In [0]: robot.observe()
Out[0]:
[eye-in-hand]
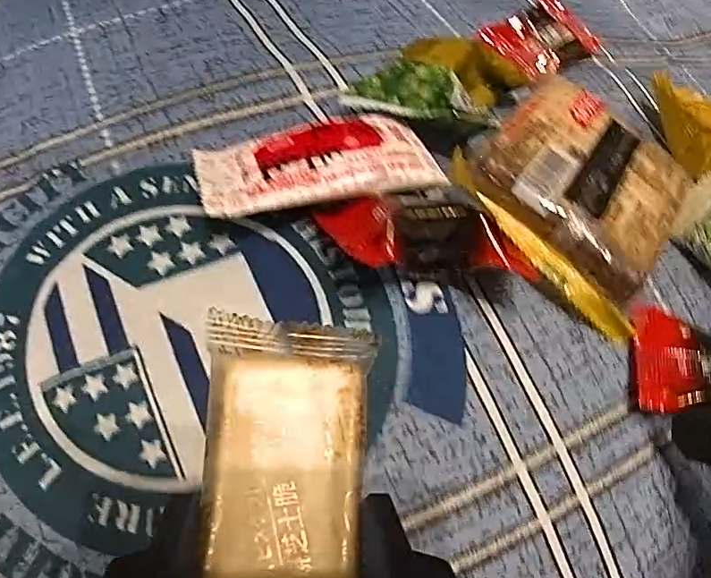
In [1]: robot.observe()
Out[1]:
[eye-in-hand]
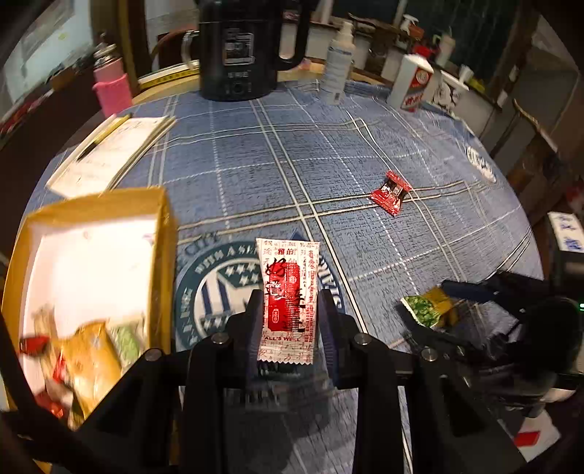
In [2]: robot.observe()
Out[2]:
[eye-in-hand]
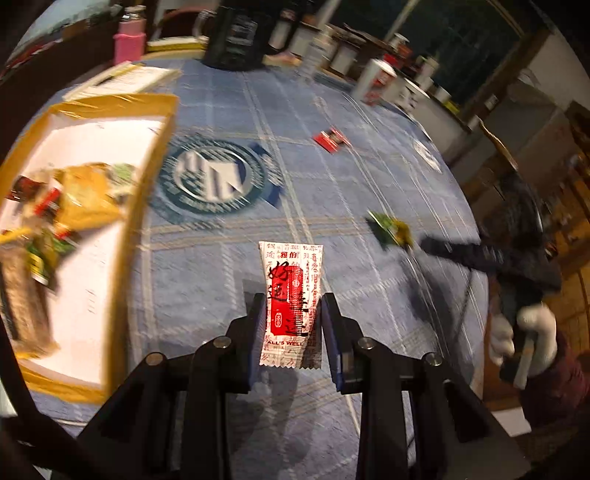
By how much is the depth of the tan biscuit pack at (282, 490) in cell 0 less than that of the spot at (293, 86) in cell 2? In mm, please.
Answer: 318 millimetres
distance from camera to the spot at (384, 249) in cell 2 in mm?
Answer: 262 millimetres
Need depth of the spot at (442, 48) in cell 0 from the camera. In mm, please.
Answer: 177 millimetres
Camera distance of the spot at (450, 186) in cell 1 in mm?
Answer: 289 millimetres
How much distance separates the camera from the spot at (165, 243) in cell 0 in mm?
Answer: 152 millimetres
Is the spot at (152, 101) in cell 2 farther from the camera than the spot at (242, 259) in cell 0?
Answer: yes
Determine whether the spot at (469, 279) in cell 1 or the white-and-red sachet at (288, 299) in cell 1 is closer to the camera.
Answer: the white-and-red sachet at (288, 299) in cell 1
